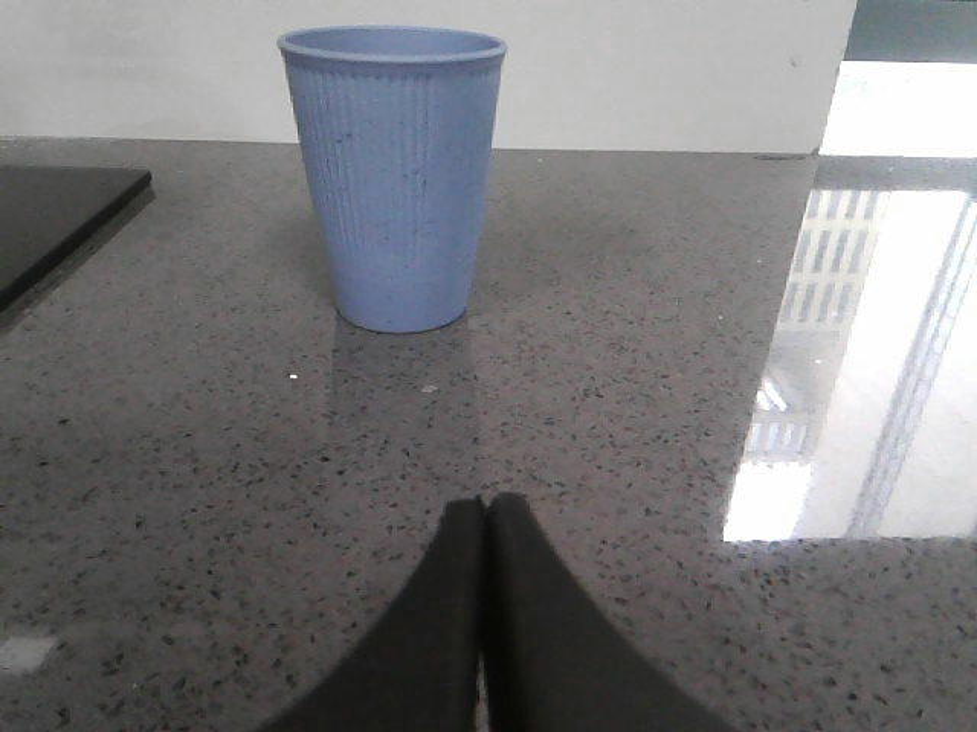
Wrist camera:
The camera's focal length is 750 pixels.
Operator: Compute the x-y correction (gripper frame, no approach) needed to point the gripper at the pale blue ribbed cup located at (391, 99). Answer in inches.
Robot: To line the gripper up with the pale blue ribbed cup located at (391, 99) in its own frame, it should move 1.4 inches to the left and 2.4 inches up.
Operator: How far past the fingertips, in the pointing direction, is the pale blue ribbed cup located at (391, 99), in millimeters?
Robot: Roughly 162 millimeters ahead of the tips.
